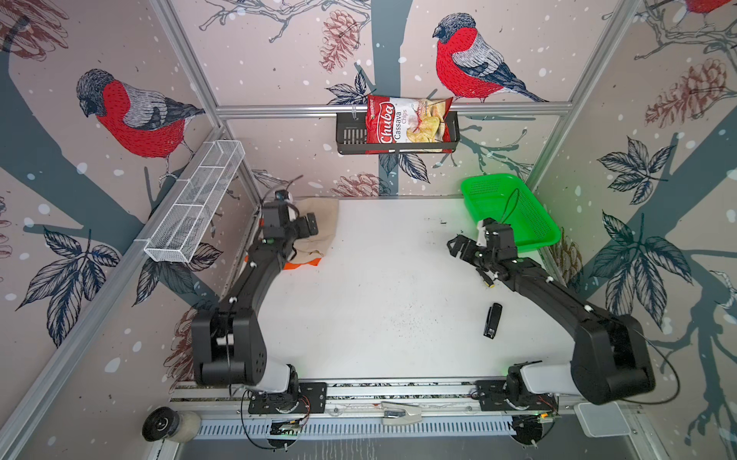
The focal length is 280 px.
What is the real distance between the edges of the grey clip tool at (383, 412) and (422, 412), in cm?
9.8
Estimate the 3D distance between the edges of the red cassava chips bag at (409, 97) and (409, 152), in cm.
16.4
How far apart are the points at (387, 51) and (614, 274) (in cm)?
93.1
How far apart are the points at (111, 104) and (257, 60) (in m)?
0.402
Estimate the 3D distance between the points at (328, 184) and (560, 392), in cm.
102.0
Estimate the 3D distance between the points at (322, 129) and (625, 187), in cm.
94.1
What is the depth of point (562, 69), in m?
0.867
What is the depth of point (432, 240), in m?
1.087
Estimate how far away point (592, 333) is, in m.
0.428
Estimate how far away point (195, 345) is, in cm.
43.2
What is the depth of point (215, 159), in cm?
91.0
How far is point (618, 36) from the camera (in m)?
0.771
